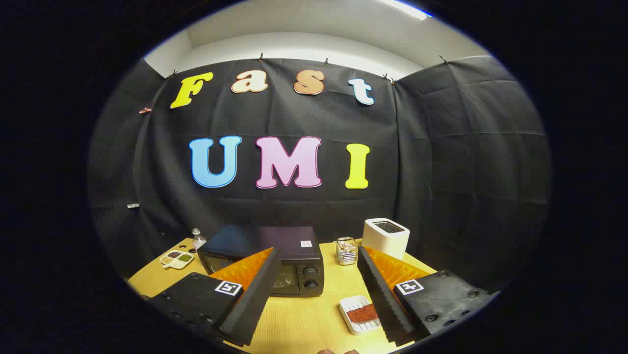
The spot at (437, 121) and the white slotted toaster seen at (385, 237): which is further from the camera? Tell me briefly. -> the spot at (437, 121)
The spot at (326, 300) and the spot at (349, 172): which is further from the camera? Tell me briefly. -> the spot at (349, 172)
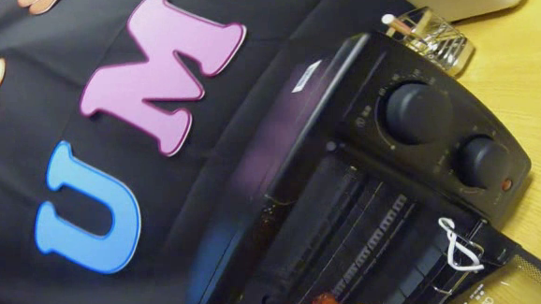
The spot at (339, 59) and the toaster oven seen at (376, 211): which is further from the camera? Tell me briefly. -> the toaster oven seen at (376, 211)
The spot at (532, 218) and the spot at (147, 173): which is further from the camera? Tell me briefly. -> the spot at (147, 173)
